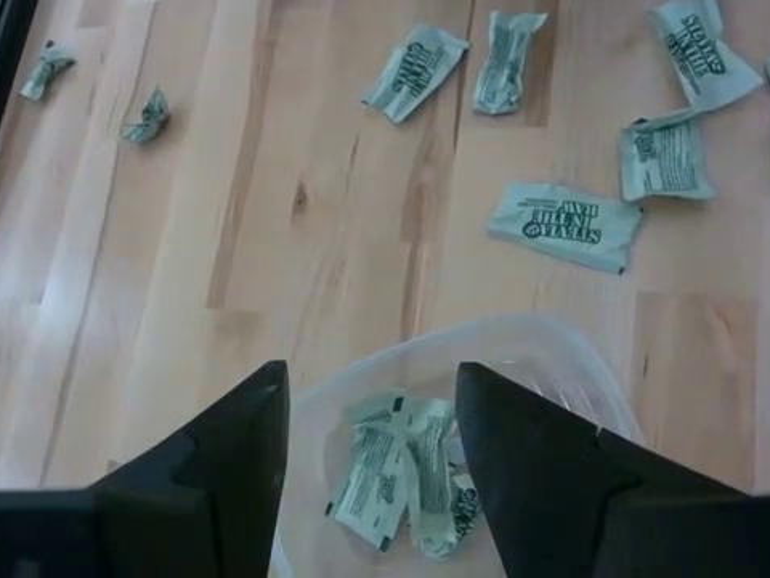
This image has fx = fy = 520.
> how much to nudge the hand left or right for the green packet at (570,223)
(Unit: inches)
Right 3.9 inches.
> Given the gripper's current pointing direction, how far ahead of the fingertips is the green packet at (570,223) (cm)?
13.6 centimeters.
